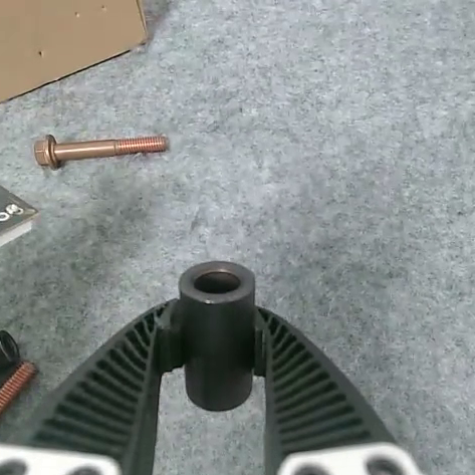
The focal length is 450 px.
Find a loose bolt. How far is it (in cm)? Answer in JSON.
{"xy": [98, 149], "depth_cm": 27.1}
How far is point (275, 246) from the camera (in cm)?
25.0
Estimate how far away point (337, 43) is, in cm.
31.2
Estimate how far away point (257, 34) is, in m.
0.32
